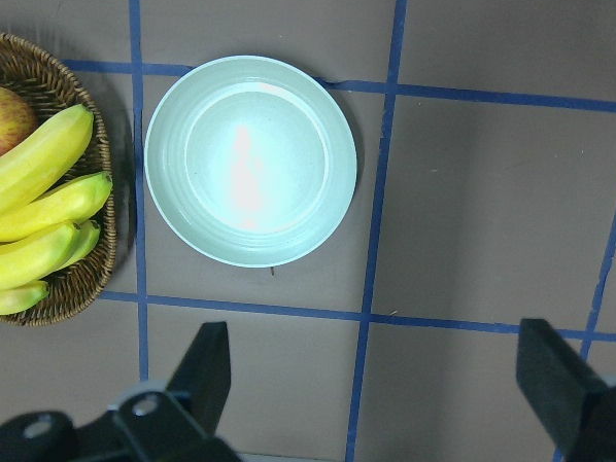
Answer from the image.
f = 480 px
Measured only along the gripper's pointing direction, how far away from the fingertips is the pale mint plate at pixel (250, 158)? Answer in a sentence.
In the gripper's forward direction, the gap from the tips to the pale mint plate measures 31.1cm.
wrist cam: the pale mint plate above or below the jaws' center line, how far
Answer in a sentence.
Viewed through the wrist-mounted camera, the pale mint plate is displaced vertically from the gripper's boresight by 2.7cm up.
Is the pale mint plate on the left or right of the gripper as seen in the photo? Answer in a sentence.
Relative to the end effector, the pale mint plate falls on the left.
